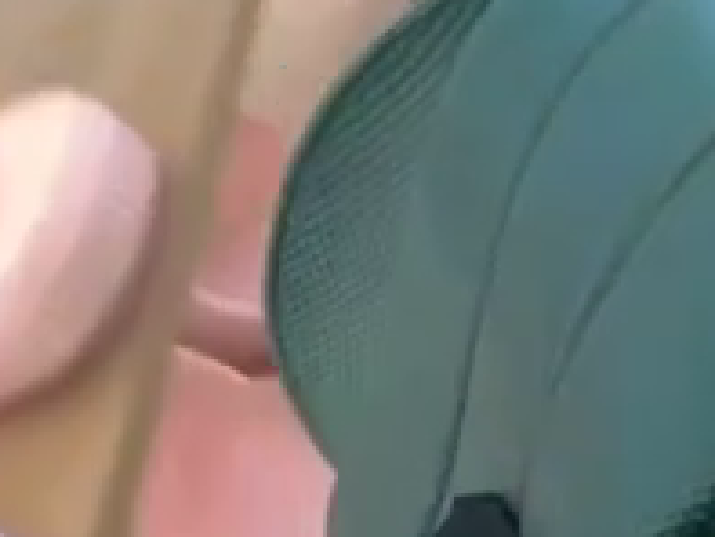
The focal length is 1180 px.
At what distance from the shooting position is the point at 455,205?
13.3 cm

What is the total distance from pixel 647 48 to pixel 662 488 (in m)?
0.05

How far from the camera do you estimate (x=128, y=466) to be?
27.1 centimetres

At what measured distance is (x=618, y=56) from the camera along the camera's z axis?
11.2 centimetres

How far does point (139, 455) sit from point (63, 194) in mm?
68

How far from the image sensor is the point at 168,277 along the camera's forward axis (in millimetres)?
303

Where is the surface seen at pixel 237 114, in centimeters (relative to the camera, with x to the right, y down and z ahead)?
(-3.2, -4.2, 32.7)

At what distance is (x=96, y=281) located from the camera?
0.29m

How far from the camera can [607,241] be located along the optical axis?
0.10m

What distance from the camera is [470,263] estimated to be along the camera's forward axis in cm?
12.7

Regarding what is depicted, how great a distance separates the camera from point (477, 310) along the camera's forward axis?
122mm

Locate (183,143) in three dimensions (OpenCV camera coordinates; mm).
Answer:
(-48, -34, 331)

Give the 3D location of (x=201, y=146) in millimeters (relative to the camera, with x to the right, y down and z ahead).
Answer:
(-42, -33, 325)

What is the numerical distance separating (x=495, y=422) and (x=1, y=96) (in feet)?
1.04

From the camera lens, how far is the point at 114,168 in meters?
0.30
